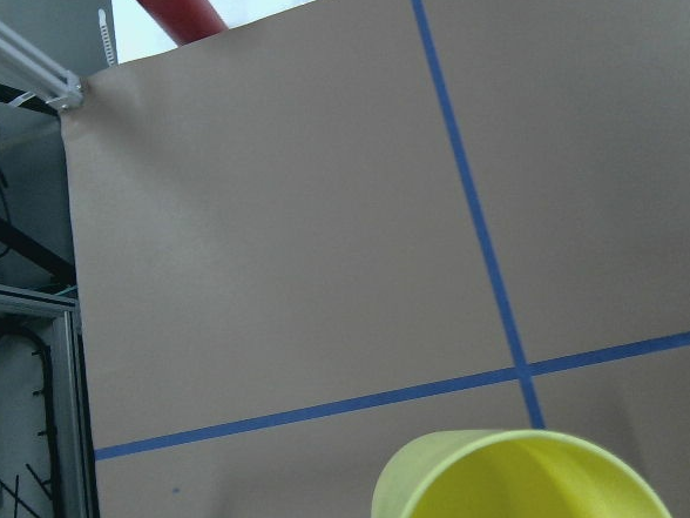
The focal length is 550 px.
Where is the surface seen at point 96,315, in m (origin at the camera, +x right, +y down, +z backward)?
(-0.244, 0.056, -0.536)

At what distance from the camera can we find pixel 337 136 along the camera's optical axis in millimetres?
515

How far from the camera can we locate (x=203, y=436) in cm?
48.7

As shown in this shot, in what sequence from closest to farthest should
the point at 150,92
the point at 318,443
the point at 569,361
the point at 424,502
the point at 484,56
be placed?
the point at 424,502
the point at 569,361
the point at 318,443
the point at 484,56
the point at 150,92

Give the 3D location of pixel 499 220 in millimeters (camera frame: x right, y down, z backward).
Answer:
(131, -33, -465)

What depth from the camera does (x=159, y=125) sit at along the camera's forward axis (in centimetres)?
56.3

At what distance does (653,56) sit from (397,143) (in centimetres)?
22.6

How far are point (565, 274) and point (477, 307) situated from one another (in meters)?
0.075

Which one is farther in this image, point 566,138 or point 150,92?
point 150,92

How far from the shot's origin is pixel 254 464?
0.472 meters

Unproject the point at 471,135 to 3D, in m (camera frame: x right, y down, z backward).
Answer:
(0.112, -0.109, -0.485)

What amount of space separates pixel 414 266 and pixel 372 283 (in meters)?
0.040

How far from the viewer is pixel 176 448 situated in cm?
49.1

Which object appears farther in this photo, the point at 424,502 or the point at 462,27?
the point at 462,27

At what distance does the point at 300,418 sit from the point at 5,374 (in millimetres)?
1041

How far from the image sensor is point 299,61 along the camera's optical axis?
0.540m

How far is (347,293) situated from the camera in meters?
0.483

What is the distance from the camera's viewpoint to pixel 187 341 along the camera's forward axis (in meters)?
0.509

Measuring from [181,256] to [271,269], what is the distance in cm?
9.4

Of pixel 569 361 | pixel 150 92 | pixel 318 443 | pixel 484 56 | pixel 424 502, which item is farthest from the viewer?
pixel 150 92

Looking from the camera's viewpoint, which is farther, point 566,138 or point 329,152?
point 329,152

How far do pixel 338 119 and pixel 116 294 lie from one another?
27.6 cm

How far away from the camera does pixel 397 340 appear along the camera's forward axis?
466mm
